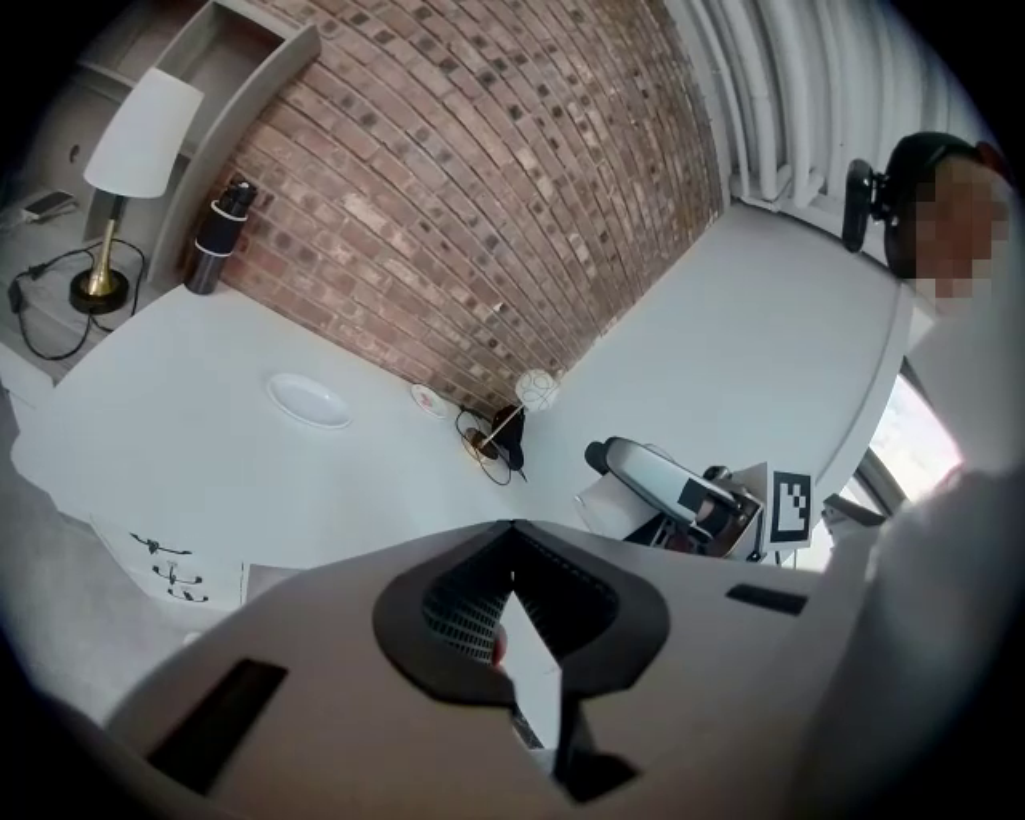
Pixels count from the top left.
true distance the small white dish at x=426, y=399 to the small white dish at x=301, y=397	43.4 centimeters
